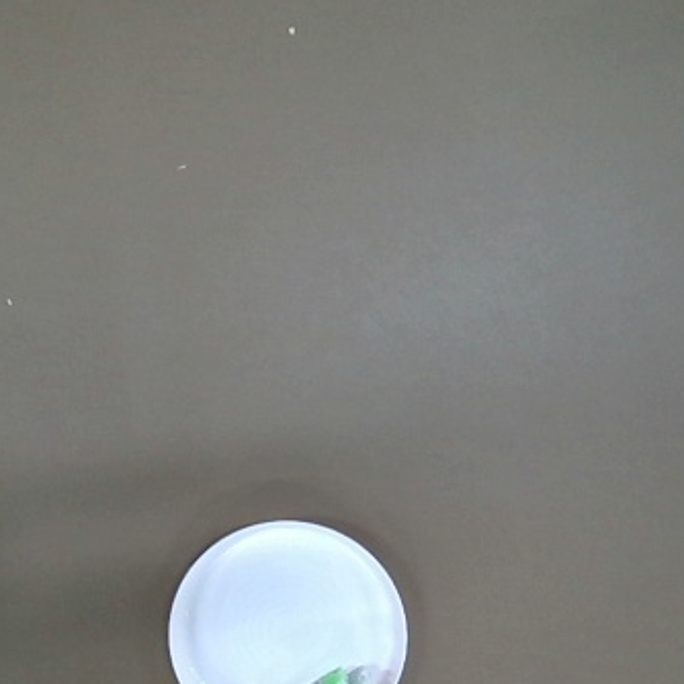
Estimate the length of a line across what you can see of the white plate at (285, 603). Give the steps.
Actual size ≈ 18.5 cm
Edge pixels: (168, 635), (406, 635)
Apparent size = 406 - 168 = 238 px
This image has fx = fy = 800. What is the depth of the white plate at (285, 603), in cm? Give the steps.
Depth = focal length * actual size / apparent size = 800 * 18.5 / 238 = 62.2 cm
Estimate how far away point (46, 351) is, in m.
0.611
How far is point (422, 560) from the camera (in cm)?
62.3
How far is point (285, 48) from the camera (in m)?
0.586
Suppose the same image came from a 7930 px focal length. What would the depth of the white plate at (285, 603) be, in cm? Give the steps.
Depth = focal length * actual size / apparent size = 7930 * 18.5 / 238 = 616.4 cm
